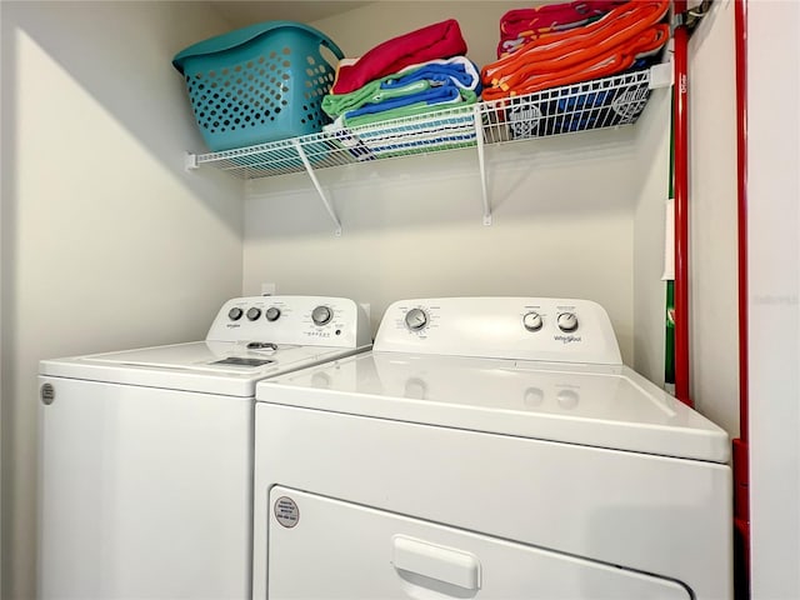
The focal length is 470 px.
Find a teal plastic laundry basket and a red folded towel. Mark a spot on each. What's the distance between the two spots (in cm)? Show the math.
Teal plastic laundry basket: pixel (259, 83), depth ≈ 141.7 cm
Red folded towel: pixel (401, 54), depth ≈ 128.2 cm
Gap in the image plane ≈ 43.0 cm
Depth gap = 141.7 - 128.2 = 13.5 cm
Distance = sqrt(gap in the image plane^2 + depth gap^2) = sqrt(43.0^2 + 13.5^2) = 45.1 cm
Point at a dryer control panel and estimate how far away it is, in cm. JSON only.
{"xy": [501, 328], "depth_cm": 123.5}
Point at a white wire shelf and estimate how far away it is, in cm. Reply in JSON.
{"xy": [449, 129], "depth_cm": 136.1}
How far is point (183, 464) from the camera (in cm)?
93.7
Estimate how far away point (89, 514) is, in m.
1.02
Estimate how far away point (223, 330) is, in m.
1.53
